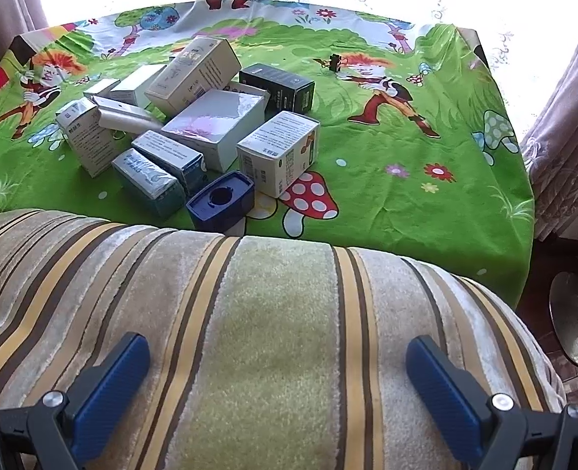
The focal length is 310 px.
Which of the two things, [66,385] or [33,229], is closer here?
[66,385]

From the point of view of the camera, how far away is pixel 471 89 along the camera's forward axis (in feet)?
1.118

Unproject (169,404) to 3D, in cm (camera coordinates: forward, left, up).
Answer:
(8.6, 4.0, -5.7)

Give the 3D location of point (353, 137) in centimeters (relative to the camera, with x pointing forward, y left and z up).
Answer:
(31.6, -7.0, 10.6)

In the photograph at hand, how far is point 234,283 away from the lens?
0.133 meters

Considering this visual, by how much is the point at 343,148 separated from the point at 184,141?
6.15 inches

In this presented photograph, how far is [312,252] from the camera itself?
158mm

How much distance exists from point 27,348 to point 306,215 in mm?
212

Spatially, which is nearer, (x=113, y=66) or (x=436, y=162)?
(x=436, y=162)

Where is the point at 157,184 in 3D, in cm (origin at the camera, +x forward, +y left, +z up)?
(21.5, 9.9, 3.9)

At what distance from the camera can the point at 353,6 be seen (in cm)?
57.4

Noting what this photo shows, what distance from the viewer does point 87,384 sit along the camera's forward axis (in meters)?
0.069

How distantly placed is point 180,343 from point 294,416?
53 mm

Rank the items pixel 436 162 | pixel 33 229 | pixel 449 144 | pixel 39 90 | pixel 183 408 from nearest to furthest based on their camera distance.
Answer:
pixel 183 408, pixel 33 229, pixel 436 162, pixel 449 144, pixel 39 90

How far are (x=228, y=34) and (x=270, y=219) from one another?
1.678 ft

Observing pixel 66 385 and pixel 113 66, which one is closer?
pixel 66 385

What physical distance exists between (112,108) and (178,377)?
25.4cm

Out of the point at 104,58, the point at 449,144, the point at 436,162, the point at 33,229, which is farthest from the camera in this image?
the point at 104,58

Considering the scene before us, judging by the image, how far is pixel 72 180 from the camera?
10.32 inches

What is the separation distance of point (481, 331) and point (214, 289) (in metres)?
0.122

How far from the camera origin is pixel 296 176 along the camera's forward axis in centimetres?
26.4

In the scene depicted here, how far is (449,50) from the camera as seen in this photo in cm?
39.4

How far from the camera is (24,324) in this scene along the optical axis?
101 millimetres
